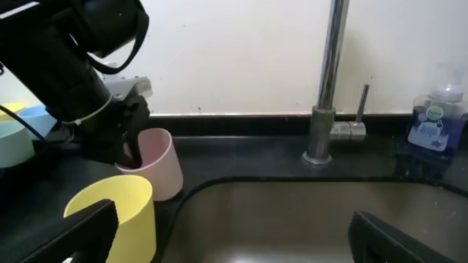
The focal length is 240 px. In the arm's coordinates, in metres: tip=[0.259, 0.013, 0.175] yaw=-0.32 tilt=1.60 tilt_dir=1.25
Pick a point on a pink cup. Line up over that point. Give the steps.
Pink cup: pixel (161, 164)
Spot straight below the gripper: below the picture
Error right in the picture ≈ -0.096 m
Error up in the picture ≈ 0.172 m
Picture right, in the arm's axes = (cos(yaw), sin(yaw)) = (cos(-0.32), sin(-0.32)) = (0.949, -0.315)
Picture up, in the arm's axes = (-sin(yaw), cos(yaw)) = (0.315, 0.949)
Move = error right × picture right + error up × picture up = -0.096 × (0.949, -0.315) + 0.172 × (0.315, 0.949) = (-0.037, 0.193) m
New position = tip + move = (0.259, 0.013) + (-0.037, 0.193) = (0.222, 0.206) m
Distance to move = √((-0.037)² + 0.193²) = 0.197 m
Lined up before the move (within 0.02 m)? 0.197 ≥ 0.02, so no
